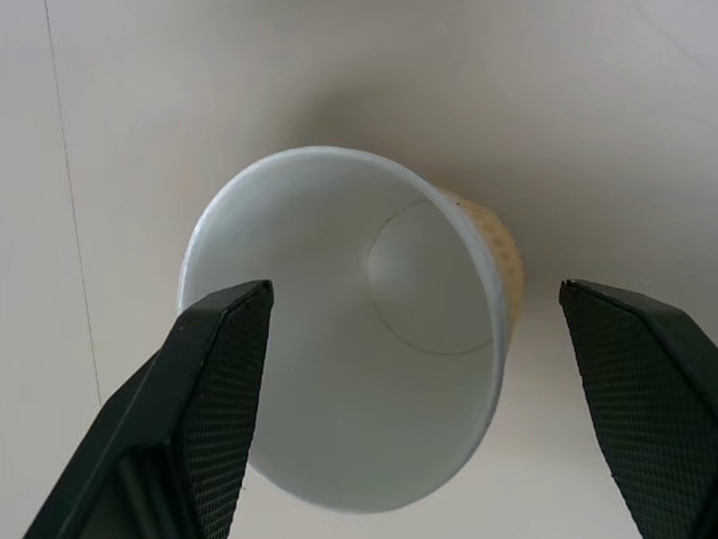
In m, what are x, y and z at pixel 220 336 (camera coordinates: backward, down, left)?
(-0.072, 0.009, 0.019)

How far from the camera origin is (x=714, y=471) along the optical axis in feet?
0.20

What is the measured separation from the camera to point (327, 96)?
0.625ft

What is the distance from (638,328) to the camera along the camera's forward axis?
0.07 m

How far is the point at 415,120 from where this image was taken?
0.18 m

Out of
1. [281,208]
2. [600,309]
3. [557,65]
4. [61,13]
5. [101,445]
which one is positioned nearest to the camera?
[101,445]

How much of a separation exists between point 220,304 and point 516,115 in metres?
0.12

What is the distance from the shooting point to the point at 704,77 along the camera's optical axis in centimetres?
14.3

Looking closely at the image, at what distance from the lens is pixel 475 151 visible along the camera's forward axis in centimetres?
17.2

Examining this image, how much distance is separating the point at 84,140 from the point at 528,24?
21.8 cm

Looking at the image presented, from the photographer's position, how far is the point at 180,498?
2.40 inches

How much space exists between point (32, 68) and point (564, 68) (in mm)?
263

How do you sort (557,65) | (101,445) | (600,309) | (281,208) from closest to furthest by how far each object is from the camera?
(101,445) < (600,309) < (281,208) < (557,65)

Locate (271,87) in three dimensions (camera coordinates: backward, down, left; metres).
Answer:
(-0.200, -0.070, 0.033)

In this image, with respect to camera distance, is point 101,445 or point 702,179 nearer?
point 101,445

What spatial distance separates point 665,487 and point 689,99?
119mm

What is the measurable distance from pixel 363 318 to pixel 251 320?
3.62 inches

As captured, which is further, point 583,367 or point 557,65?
point 557,65

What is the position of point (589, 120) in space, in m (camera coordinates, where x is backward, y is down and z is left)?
(-0.157, -0.045, -0.070)

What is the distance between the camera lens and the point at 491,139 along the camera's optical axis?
0.556ft

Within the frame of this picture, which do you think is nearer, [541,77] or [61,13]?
[541,77]

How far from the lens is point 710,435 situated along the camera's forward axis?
0.06 metres

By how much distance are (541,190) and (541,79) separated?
3.4 centimetres
